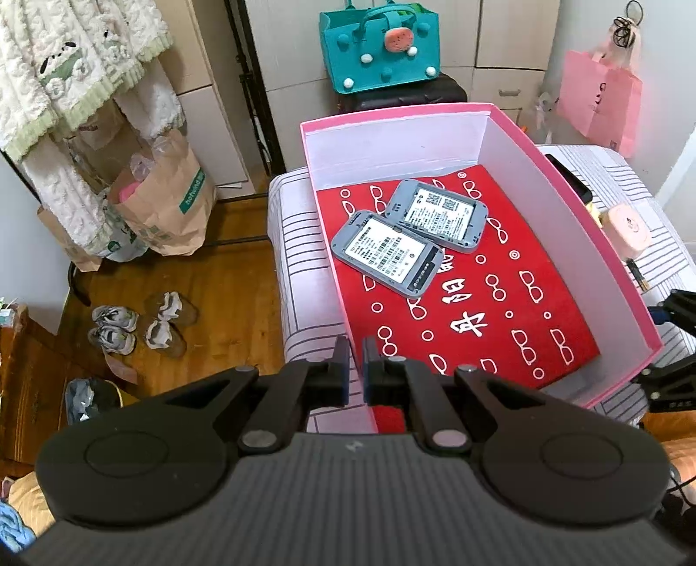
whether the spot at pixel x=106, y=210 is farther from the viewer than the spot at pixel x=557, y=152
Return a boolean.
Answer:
true
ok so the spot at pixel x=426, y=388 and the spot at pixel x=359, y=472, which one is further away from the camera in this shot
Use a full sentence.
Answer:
In terms of distance to the camera, between the spot at pixel x=426, y=388 and the spot at pixel x=359, y=472 the larger belongs to the spot at pixel x=426, y=388.
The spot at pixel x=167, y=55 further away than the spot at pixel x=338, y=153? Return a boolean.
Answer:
true
